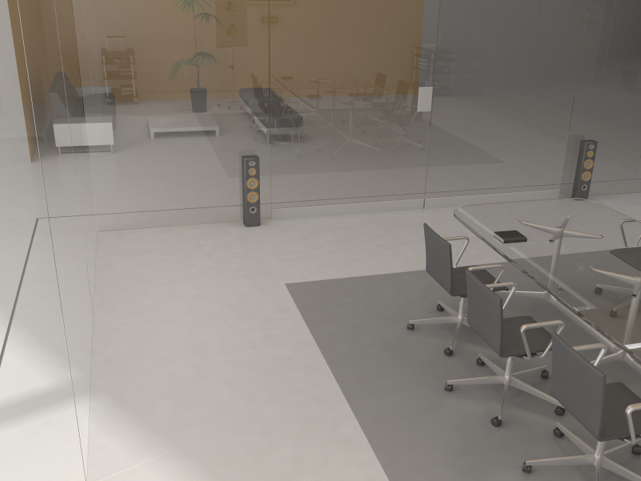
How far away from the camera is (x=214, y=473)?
371 centimetres

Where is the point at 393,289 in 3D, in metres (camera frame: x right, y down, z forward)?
(0.61, 0.40, 5.84)

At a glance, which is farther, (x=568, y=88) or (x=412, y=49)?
(x=568, y=88)

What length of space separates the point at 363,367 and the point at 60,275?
213 cm

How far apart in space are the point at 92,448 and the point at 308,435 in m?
1.19

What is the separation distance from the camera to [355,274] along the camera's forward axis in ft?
20.0

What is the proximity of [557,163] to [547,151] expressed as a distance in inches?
8.6

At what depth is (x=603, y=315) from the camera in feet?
12.8

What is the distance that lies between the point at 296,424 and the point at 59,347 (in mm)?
1592

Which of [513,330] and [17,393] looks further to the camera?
[513,330]

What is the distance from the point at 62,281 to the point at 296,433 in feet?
5.11

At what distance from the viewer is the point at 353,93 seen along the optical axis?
7113mm

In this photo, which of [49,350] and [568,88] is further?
[568,88]

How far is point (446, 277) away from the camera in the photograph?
4.79m

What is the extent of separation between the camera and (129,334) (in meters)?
5.07

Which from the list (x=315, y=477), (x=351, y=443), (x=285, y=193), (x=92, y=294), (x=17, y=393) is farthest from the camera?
(x=285, y=193)

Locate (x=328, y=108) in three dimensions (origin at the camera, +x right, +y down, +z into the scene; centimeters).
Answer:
(9, -132, 710)

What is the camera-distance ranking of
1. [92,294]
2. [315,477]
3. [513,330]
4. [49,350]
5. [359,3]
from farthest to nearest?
[359,3], [92,294], [513,330], [315,477], [49,350]

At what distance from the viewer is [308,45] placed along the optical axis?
682 cm

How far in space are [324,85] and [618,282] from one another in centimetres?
370

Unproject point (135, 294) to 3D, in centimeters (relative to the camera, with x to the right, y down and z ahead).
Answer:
(-147, 43, 568)

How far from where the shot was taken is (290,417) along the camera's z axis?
4.18m

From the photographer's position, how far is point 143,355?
481 centimetres
